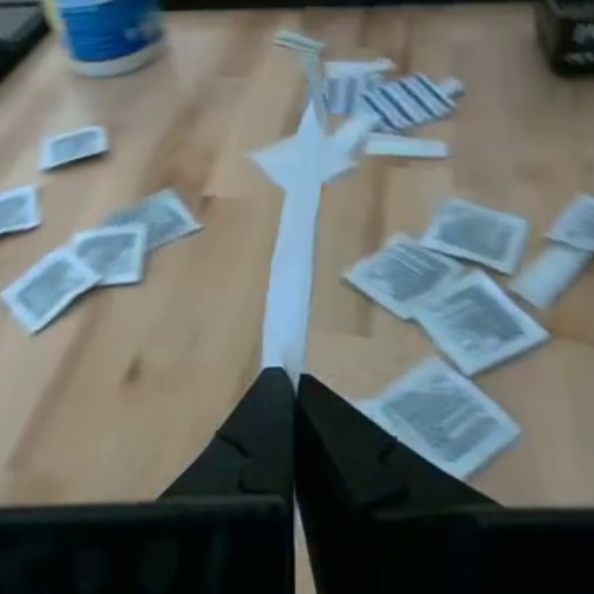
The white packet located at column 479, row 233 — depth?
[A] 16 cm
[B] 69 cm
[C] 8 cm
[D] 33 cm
D

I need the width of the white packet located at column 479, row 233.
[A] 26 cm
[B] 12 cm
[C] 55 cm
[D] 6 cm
D

